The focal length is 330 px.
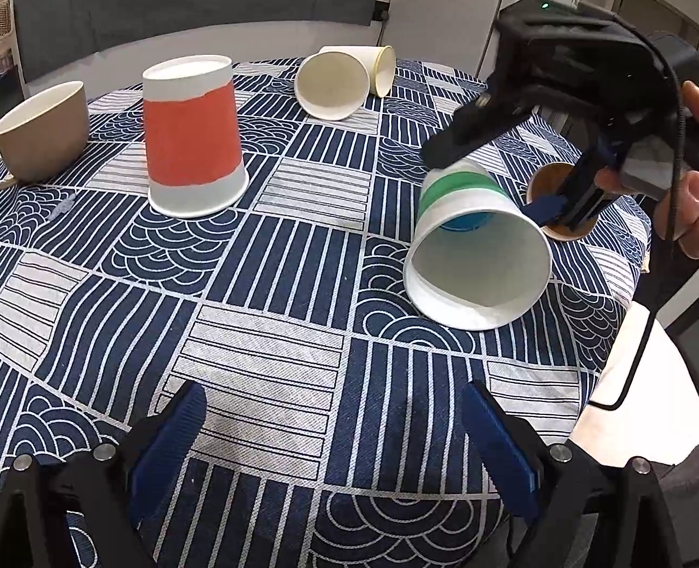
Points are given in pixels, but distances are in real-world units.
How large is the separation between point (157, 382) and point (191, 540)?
70 millimetres

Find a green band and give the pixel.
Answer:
(463, 184)

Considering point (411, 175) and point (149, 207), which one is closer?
point (149, 207)

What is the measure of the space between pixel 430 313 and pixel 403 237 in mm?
61

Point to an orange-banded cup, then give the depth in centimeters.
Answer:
[193, 136], 15.6 centimeters

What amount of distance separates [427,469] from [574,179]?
18.3 cm

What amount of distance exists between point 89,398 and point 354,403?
123 mm

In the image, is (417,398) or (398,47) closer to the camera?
(417,398)

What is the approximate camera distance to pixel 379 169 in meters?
0.261

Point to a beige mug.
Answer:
(42, 139)

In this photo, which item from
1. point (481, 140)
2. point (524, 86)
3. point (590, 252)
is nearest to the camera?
point (524, 86)

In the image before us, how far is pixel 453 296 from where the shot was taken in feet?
0.587

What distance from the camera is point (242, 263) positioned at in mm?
174

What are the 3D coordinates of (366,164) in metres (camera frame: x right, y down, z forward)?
(0.015, -0.099, 0.263)

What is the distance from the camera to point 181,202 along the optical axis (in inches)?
7.16

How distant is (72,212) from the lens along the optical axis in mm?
174

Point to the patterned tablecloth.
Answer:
(246, 340)

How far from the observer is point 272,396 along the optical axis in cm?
13.3

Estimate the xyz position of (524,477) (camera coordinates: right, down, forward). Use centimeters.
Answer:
(4.6, 4.9, 6.6)

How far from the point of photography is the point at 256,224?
0.196 metres

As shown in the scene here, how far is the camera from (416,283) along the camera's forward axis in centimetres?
17.3
